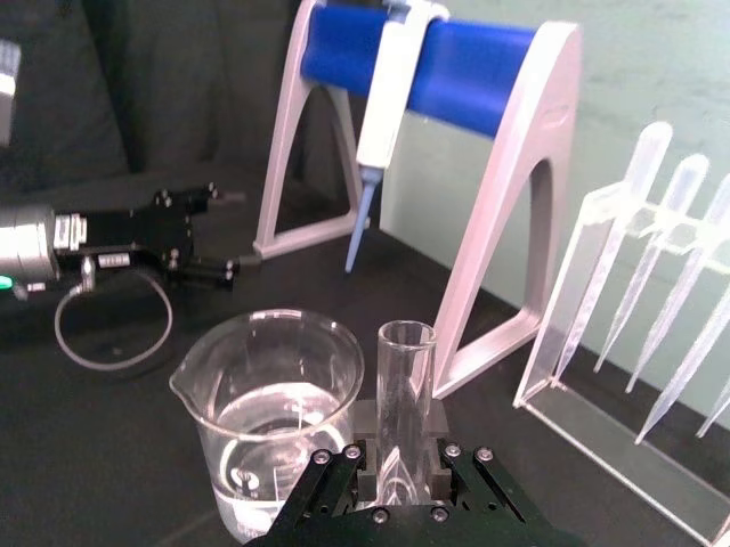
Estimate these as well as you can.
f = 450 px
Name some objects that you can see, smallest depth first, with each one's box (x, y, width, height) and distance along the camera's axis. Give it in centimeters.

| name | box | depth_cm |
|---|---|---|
| glass beaker | [376, 320, 60, 185] | 12.5 |
| plastic transfer pipette | [594, 154, 114, 218] | 24.5 |
| plastic transfer pipette | [552, 122, 121, 263] | 26.0 |
| glass beaker | [170, 310, 194, 232] | 29.8 |

